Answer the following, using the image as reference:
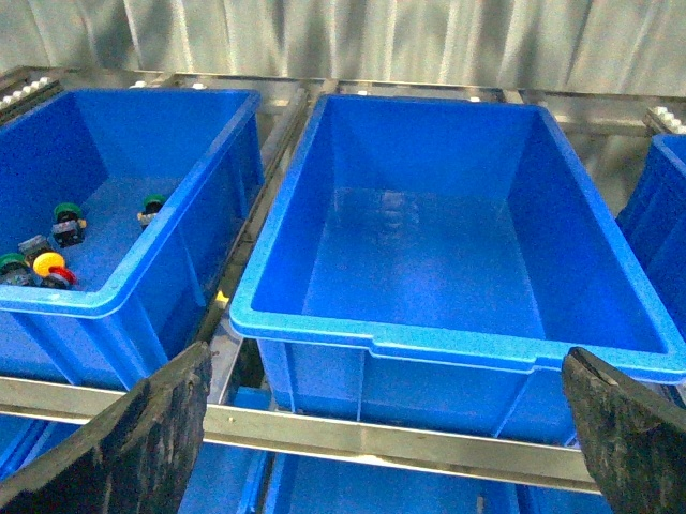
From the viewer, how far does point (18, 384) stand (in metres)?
0.445

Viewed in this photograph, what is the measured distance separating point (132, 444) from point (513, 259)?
64.6cm

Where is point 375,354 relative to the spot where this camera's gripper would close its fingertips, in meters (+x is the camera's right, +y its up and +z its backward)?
(0.016, -0.047, -0.222)

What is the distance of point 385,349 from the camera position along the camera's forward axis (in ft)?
1.041

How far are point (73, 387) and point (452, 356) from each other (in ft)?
1.270

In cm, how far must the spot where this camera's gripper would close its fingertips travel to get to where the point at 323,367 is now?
27.9

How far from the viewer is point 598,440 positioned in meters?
0.088

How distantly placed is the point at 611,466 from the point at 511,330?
19.23 inches

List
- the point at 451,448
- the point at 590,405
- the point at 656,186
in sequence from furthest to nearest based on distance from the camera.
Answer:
the point at 656,186, the point at 451,448, the point at 590,405

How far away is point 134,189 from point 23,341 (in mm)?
438

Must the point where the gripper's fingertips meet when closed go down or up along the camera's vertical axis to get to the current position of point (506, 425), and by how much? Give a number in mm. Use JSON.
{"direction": "down", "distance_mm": 131}

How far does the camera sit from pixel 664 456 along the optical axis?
0.073 m

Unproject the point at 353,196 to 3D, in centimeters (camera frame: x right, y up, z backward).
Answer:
(2.0, 12.5, -79.0)

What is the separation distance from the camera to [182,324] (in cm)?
48.4

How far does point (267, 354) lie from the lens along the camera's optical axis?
14.60 inches

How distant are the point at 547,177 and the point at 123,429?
24.57 inches

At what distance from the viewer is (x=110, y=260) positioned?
63.1 cm

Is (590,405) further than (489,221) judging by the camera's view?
No

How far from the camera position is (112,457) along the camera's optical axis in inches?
2.64

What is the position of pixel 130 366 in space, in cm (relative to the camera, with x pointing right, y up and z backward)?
(-20.6, -10.0, -41.2)

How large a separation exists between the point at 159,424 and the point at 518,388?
1.088 ft

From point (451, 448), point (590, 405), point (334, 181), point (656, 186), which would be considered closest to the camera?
point (590, 405)

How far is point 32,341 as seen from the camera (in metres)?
0.388

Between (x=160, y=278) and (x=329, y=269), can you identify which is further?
(x=329, y=269)

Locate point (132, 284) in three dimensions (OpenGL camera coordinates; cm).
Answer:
(-18.1, -1.7, -36.7)

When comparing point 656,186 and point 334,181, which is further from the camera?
point 334,181

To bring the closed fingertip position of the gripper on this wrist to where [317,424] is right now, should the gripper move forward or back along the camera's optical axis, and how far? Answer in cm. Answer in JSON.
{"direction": "forward", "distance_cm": 31.2}
